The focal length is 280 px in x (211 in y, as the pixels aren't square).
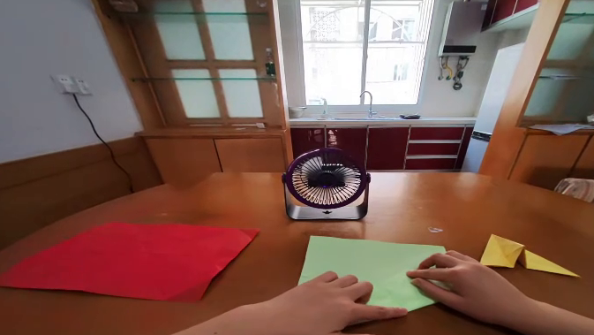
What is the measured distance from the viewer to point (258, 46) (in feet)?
6.305

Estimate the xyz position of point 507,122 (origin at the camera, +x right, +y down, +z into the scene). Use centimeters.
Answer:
(135.8, -38.1, 181.7)

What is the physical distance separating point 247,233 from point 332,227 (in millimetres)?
154

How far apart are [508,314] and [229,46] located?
2106 millimetres

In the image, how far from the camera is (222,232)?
1.634 ft

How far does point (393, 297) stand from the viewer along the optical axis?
28.2 cm

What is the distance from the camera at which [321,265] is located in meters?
0.347

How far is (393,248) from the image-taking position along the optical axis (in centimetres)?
39.0

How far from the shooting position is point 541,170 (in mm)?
1619

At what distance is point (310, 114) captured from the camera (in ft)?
11.428

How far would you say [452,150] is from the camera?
11.114ft

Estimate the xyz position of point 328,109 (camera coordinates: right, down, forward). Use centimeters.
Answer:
(38.2, -82.4, 351.9)

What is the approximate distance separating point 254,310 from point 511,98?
223.4 cm

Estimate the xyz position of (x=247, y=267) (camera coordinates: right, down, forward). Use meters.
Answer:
(-0.070, 0.185, 0.374)

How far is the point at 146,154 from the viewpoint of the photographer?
1.891 m
